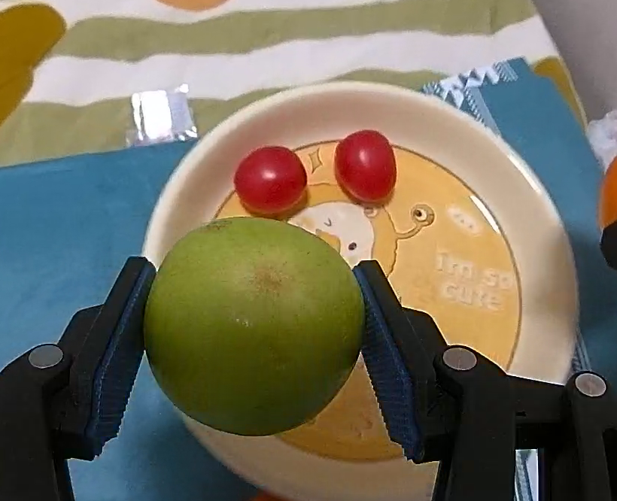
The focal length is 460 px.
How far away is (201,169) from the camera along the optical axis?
201 millimetres

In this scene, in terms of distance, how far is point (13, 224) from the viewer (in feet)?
0.689

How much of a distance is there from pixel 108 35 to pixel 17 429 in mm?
558

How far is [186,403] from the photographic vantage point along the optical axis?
0.098 metres

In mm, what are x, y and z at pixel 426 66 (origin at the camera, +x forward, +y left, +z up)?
(523, -149, 218)

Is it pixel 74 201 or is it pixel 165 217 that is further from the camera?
pixel 74 201

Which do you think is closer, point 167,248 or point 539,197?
point 167,248

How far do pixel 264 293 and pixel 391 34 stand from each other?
540 millimetres

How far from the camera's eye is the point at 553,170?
264 mm

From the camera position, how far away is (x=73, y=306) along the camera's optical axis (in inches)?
7.89

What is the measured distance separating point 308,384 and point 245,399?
13mm

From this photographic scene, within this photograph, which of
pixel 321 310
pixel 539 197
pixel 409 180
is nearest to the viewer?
pixel 321 310

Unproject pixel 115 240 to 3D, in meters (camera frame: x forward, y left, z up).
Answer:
(0.216, 0.095, 0.003)

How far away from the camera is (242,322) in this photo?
0.294 ft

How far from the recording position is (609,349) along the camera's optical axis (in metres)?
0.227

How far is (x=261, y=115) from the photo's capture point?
0.214 m

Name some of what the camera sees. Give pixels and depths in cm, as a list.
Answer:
- green apple (253, 326): 9.0 cm
- cream plate (544, 217): 21.8 cm

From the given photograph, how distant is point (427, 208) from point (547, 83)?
0.156 metres
